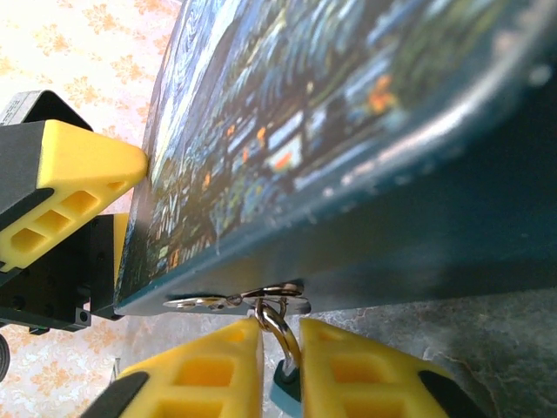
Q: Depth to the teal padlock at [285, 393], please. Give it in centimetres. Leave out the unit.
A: 10.1
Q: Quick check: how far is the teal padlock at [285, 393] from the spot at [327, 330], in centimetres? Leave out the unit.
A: 3.3
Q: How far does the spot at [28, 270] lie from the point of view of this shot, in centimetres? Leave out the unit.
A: 15.9
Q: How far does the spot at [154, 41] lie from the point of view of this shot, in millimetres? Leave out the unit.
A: 663
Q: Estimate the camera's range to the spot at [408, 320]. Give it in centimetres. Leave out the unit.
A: 10.4
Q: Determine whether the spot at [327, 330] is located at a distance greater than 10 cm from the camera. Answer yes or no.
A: No
